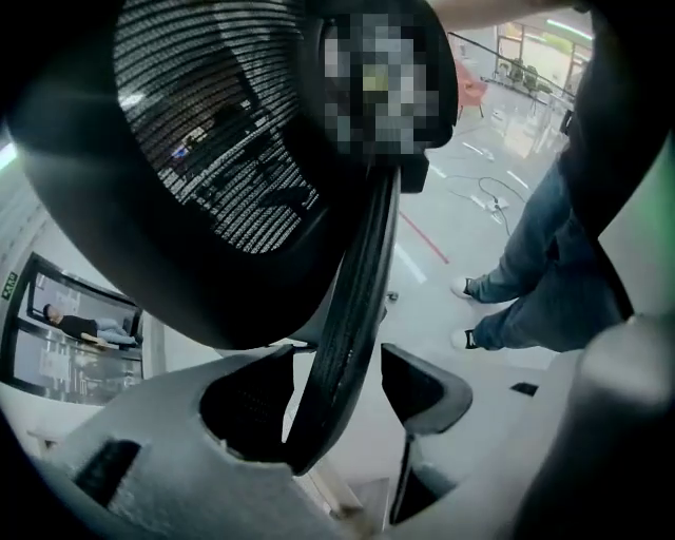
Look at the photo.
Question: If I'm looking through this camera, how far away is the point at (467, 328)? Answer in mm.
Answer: About 786 mm.

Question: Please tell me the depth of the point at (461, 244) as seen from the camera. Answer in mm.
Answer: About 1002 mm.

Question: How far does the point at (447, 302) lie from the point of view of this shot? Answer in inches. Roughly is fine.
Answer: About 35 in.

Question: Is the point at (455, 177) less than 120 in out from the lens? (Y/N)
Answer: Y.

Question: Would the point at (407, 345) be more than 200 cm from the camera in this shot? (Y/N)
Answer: N.

